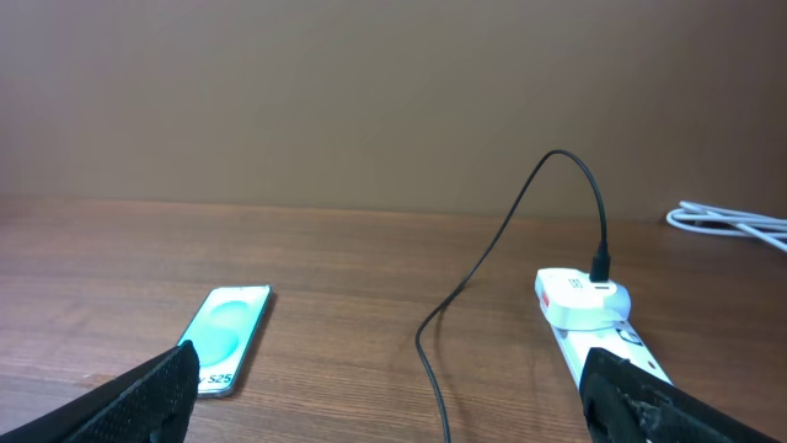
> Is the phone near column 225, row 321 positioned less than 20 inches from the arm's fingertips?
yes
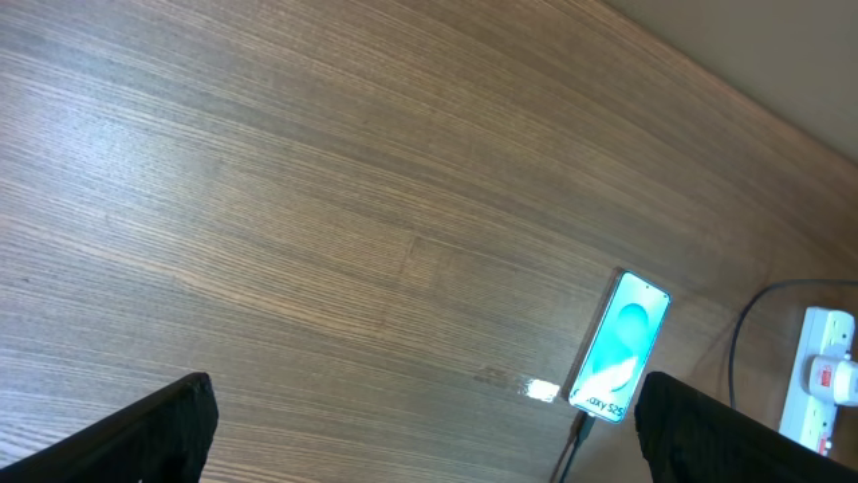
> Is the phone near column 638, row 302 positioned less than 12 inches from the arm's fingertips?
no
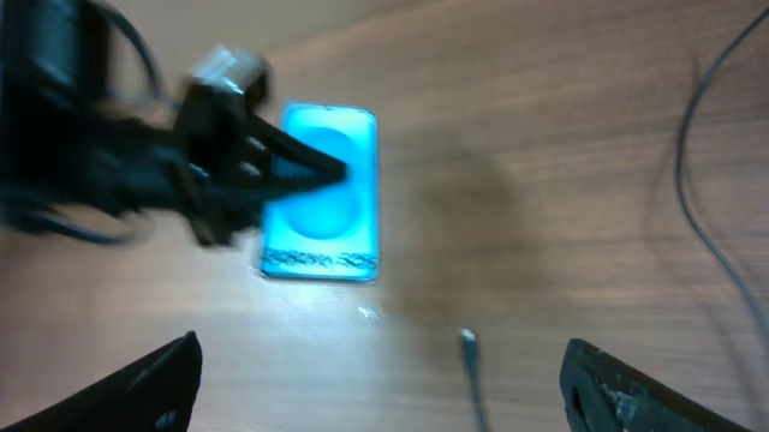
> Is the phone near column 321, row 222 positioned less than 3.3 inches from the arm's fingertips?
no
